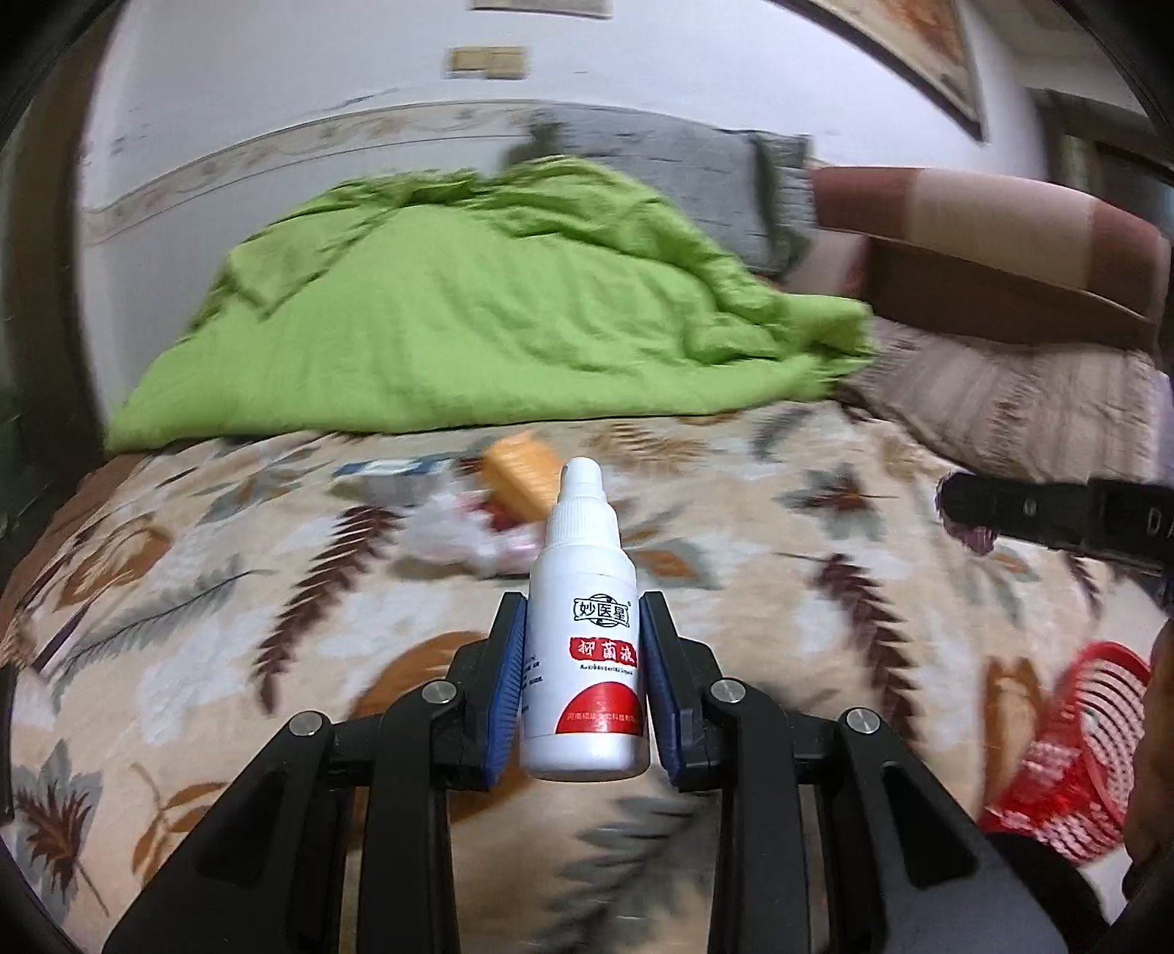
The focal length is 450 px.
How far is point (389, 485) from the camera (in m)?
0.360
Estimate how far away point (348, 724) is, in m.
0.070
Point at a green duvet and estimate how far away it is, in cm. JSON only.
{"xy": [552, 289], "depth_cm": 63.5}
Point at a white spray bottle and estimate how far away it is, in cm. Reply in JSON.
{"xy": [585, 726], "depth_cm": 8.4}
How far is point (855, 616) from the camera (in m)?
0.258
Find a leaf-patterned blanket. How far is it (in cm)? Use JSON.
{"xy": [226, 597], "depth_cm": 24.5}
